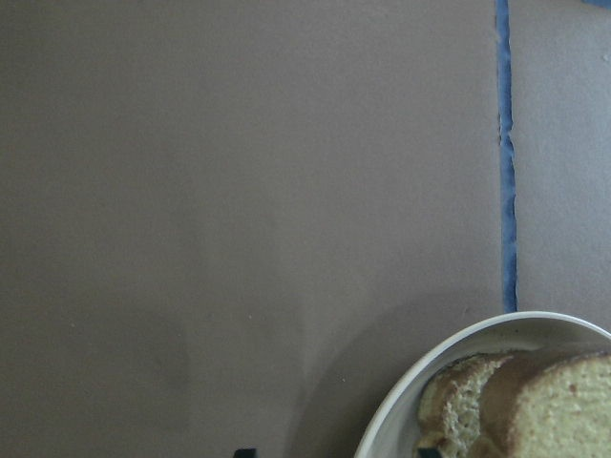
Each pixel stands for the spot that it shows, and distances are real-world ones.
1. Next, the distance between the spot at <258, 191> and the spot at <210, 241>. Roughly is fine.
3 cm
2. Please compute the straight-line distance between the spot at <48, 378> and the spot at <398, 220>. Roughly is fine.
17 cm
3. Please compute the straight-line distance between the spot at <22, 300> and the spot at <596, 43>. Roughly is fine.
35 cm
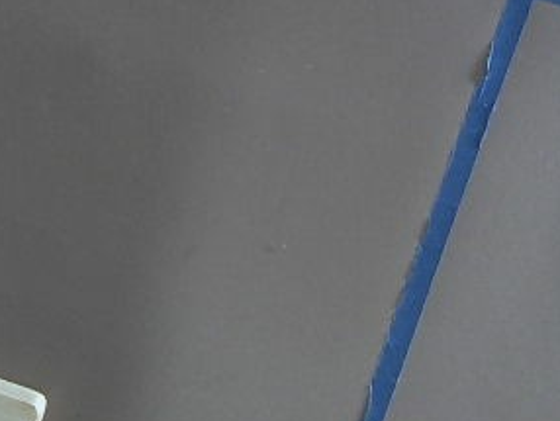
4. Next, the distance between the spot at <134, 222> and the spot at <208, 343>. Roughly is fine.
6 cm
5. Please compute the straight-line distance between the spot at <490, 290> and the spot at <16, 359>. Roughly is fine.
20 cm
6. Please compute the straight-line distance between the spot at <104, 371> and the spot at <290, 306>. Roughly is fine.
8 cm
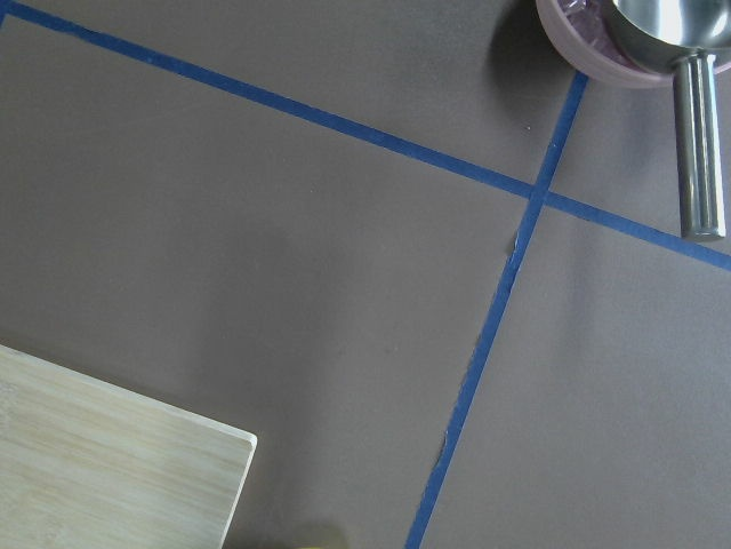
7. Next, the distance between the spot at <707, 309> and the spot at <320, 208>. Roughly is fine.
28 cm
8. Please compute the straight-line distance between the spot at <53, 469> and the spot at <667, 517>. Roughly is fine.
43 cm
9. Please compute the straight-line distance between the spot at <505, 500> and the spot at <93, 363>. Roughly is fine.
31 cm
